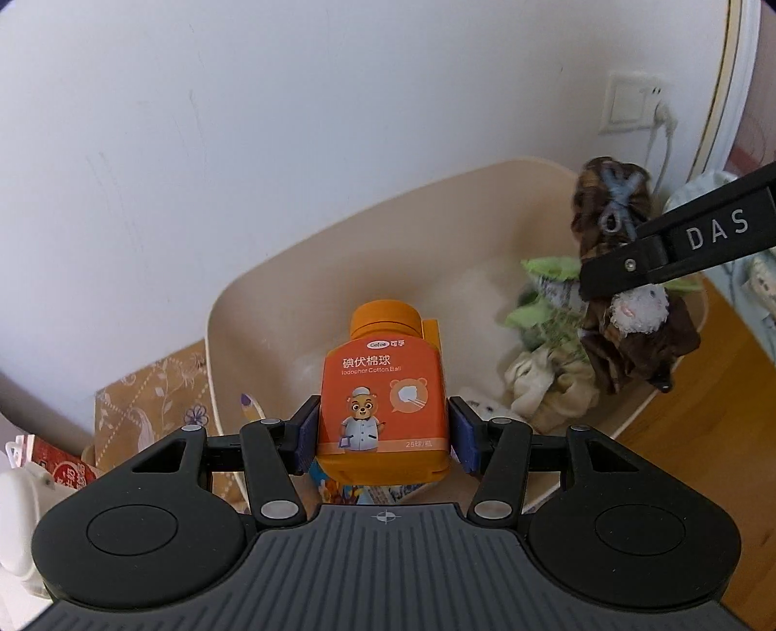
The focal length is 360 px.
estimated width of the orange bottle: 4cm.
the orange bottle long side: 7cm.
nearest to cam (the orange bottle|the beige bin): The orange bottle.
